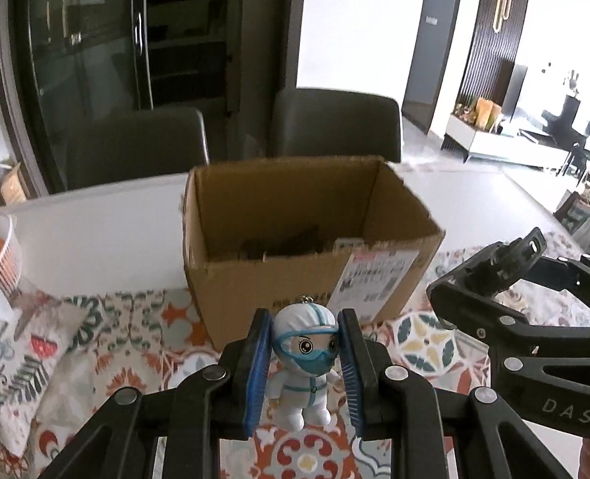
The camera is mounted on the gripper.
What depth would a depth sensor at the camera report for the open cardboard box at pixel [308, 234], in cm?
41.1
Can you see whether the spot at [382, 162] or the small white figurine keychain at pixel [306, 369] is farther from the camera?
spot at [382, 162]
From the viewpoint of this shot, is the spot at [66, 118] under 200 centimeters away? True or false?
True
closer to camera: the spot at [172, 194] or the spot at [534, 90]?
spot at [172, 194]
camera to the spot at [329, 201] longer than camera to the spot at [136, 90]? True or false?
False
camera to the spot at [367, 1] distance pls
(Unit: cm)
101.9
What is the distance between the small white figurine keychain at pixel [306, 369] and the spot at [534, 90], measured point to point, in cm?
374.2
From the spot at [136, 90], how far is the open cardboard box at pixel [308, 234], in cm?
132.1
